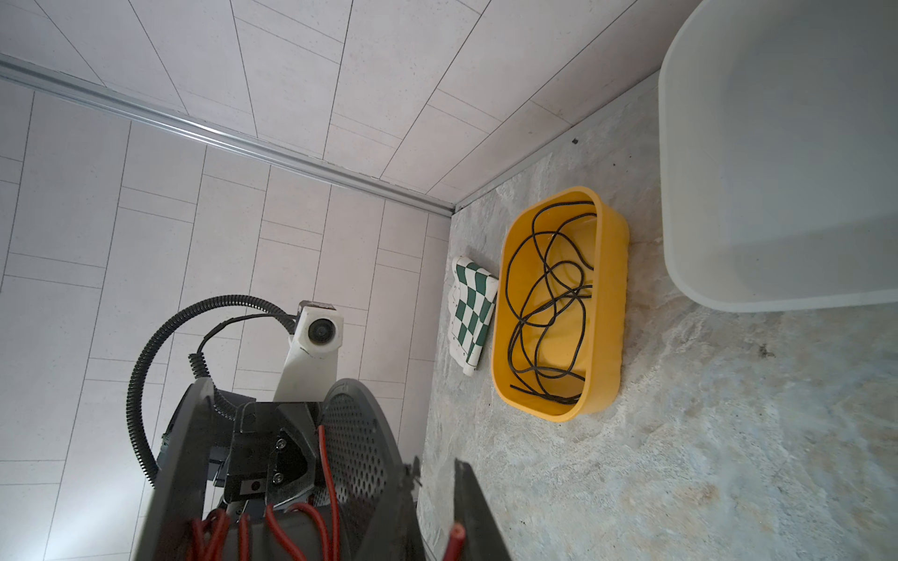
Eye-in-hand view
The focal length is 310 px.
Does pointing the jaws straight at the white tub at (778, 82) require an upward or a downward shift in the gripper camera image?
Up.
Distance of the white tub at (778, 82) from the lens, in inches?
10 inches.
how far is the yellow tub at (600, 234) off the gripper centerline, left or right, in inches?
7 inches to the right.
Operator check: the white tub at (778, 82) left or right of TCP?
Right.
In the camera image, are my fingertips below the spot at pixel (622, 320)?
Yes.
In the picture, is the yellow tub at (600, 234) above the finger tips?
Yes.
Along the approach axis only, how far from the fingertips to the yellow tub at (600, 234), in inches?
10 inches.
